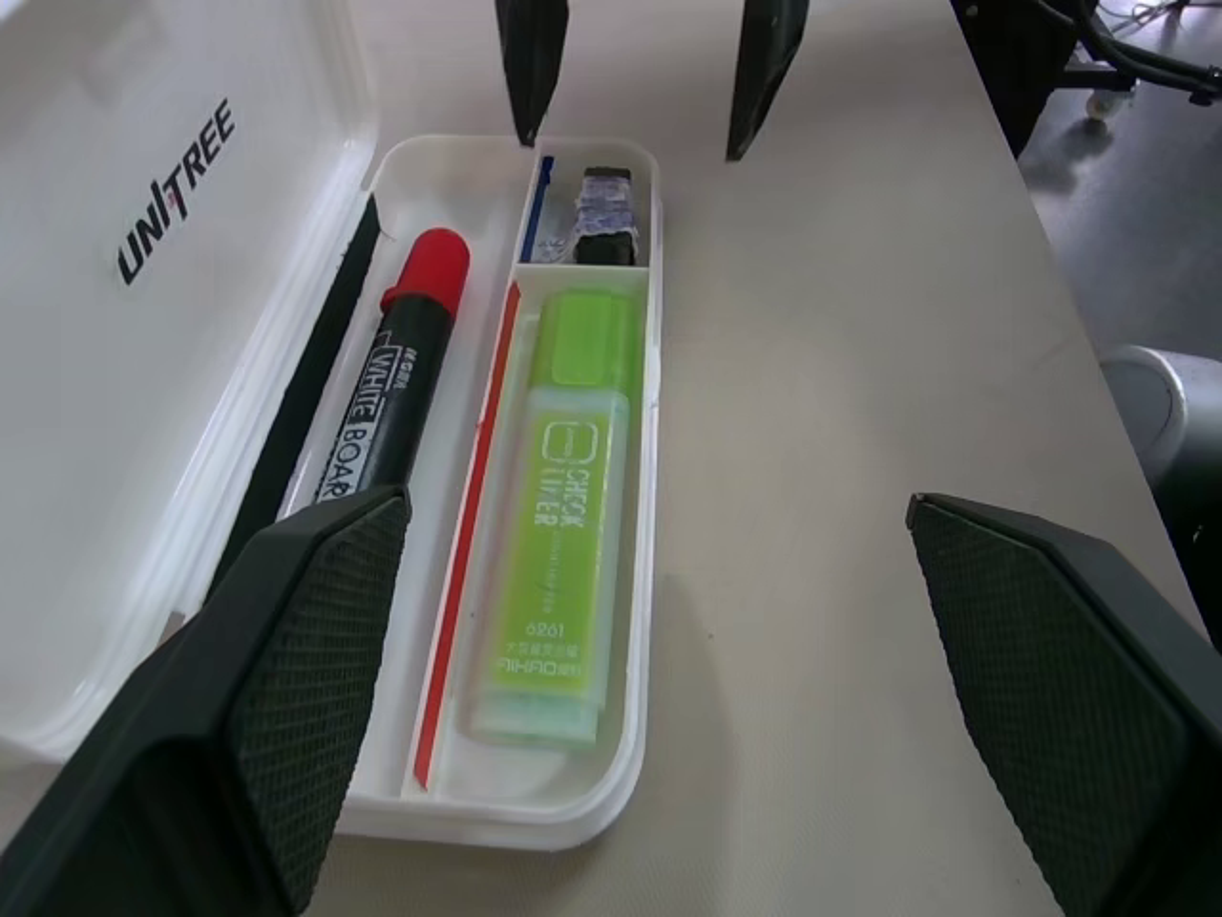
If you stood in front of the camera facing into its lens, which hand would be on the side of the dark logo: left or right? right
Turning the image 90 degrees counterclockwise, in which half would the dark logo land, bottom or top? bottom
